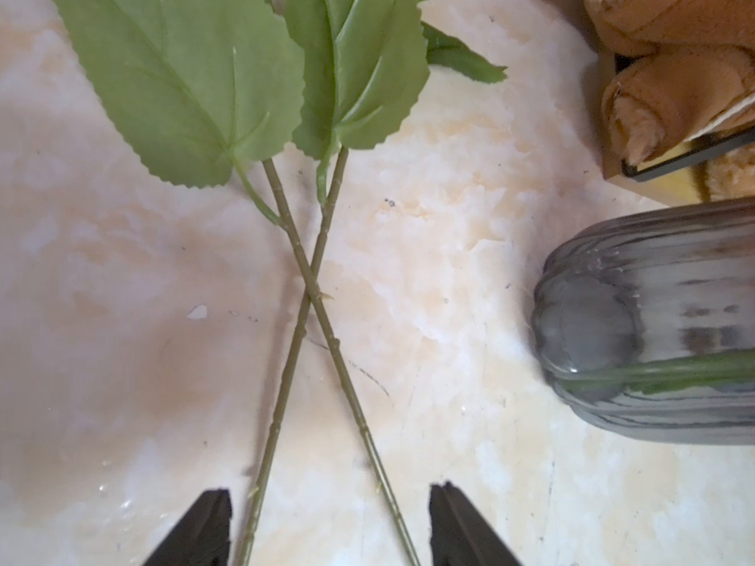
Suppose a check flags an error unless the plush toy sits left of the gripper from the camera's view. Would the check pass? no
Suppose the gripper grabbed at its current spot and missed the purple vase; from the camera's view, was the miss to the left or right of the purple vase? left
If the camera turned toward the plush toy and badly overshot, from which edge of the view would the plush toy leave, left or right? left
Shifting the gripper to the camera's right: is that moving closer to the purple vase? yes
